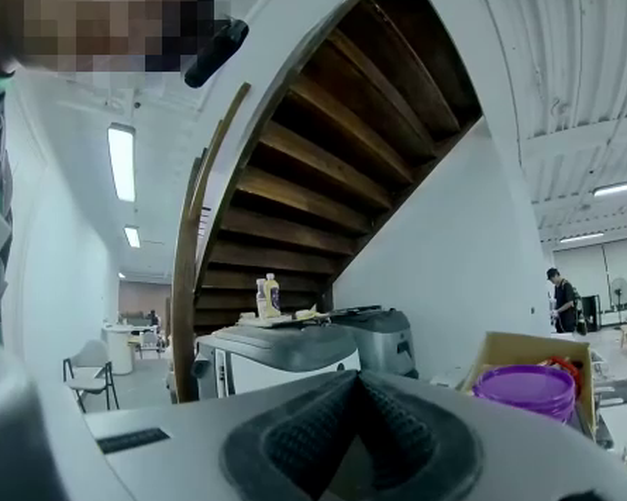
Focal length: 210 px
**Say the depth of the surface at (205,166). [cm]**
138.9 centimeters.

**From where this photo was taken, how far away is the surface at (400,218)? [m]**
About 1.660 meters from the camera.

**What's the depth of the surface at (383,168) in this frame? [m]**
1.413 meters from the camera.

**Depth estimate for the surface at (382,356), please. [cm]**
That's 104.2 centimeters.

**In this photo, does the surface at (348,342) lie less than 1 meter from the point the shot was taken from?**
Yes

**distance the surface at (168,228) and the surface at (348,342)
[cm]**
Approximately 367.6 centimeters.

